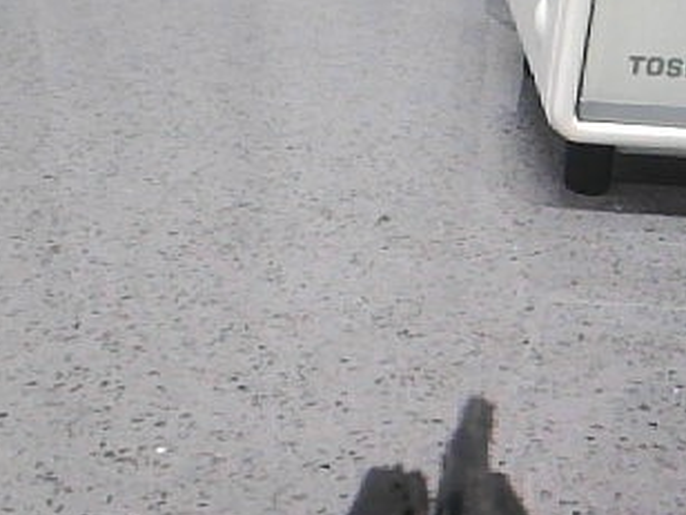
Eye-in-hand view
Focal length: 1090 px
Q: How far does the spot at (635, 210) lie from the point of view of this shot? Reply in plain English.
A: The spot at (635, 210) sits about 38.0 centimeters away.
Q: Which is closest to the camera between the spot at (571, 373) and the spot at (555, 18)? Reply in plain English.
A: The spot at (571, 373) sits closer.
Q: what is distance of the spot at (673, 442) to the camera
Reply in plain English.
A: 25.3 centimeters, roughly.
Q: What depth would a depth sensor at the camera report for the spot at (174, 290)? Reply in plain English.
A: It's about 31.5 centimeters away.
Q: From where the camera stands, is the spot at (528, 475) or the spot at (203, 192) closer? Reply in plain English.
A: The spot at (528, 475) is closest.
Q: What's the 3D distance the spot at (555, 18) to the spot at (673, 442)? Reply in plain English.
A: Best guess: 17.4 centimeters.
